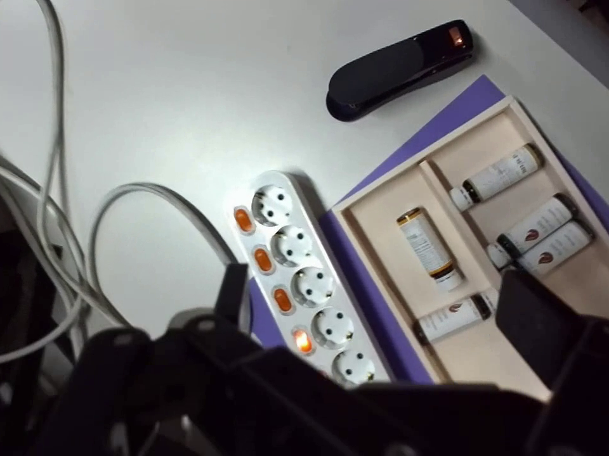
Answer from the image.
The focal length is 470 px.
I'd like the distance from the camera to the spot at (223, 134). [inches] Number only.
18.7
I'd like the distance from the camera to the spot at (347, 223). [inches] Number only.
17.1
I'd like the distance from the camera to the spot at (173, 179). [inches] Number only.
19.3
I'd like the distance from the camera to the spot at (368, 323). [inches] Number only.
18.0
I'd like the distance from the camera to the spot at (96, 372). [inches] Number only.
3.7
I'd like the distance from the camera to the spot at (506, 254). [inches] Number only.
16.1
